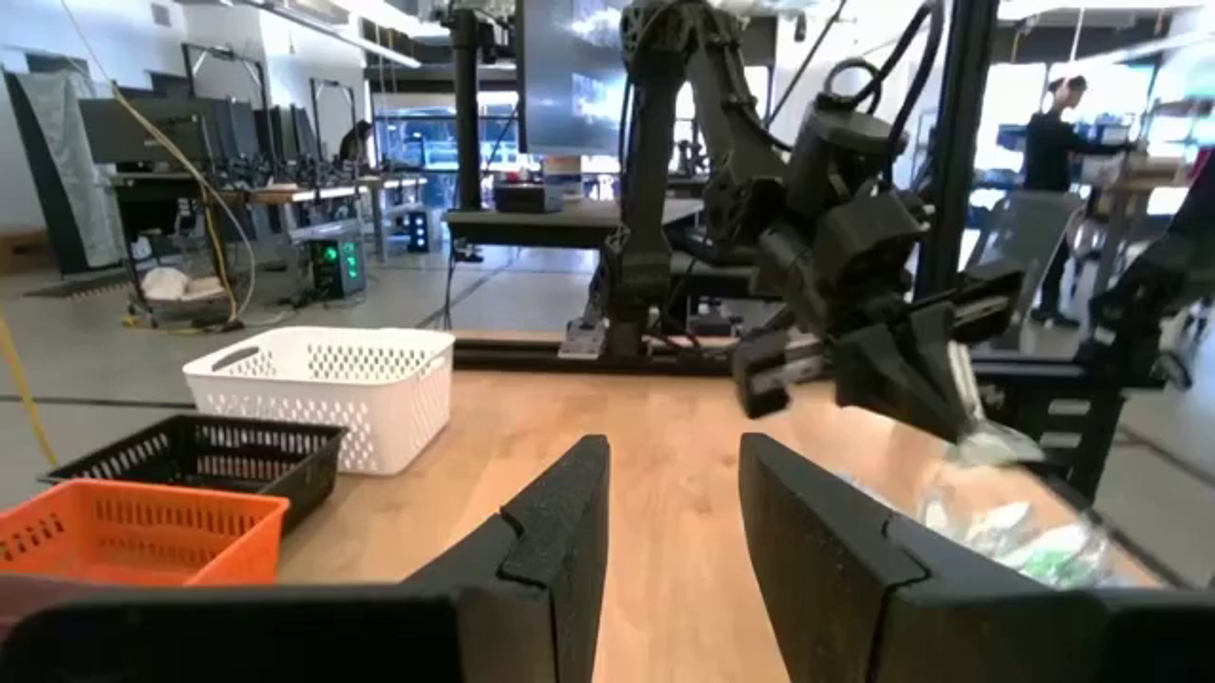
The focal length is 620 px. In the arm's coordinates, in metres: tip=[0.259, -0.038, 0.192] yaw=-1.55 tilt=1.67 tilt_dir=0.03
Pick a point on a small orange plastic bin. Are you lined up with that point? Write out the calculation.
Small orange plastic bin: at (103, 532)
Where the gripper would land if it went straight down: below the picture
Error right in the picture ≈ -0.329 m
Error up in the picture ≈ 0.241 m
Picture right, in the arm's axes = (cos(yaw), sin(yaw)) = (cos(-1.55), sin(-1.55)) = (0.021, -1.000)
Picture up, in the arm's axes = (-sin(yaw), cos(yaw)) = (1.000, 0.021)
Move = error right × picture right + error up × picture up = -0.329 × (0.021, -1.000) + 0.241 × (1.000, 0.021) = (0.234, 0.334) m
New position = tip + move = (0.259, -0.038) + (0.234, 0.334) = (0.493, 0.296) m
Length of the move = √(0.234² + 0.334²) = 0.408 m
Lined up (within 0.02 m)? 0.408 ≥ 0.02, so no
